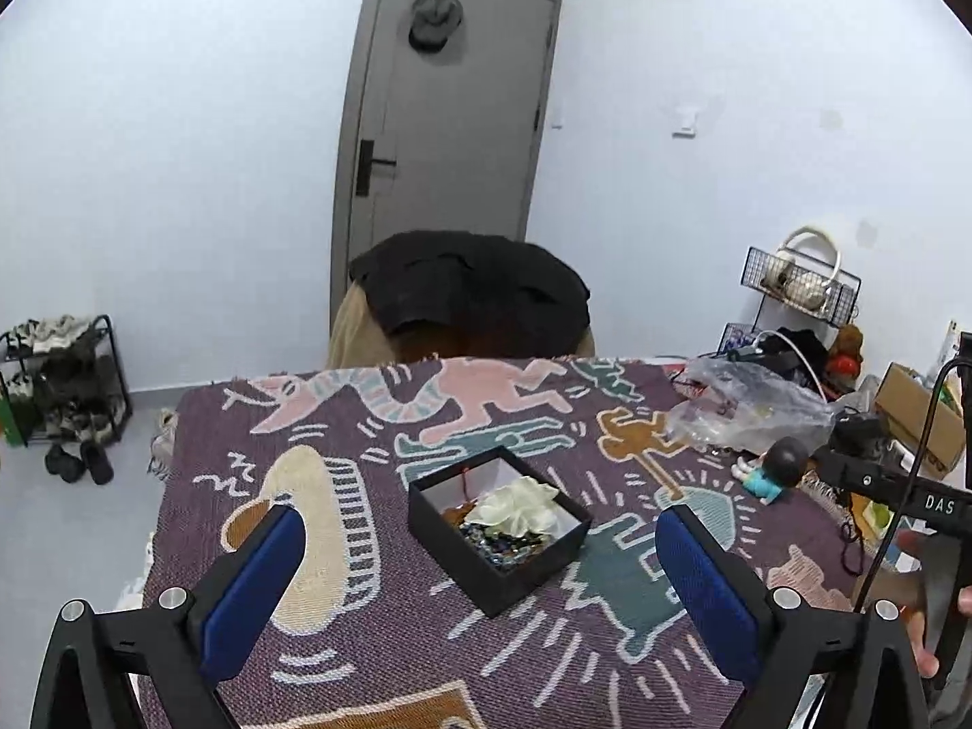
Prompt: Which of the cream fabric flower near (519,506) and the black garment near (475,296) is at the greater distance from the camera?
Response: black garment

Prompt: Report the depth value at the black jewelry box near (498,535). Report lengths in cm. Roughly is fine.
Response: 31

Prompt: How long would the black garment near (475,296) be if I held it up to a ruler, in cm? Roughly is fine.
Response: 48

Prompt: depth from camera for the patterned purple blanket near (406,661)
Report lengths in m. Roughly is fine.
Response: 0.25

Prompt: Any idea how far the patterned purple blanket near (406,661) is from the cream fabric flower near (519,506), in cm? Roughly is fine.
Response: 15

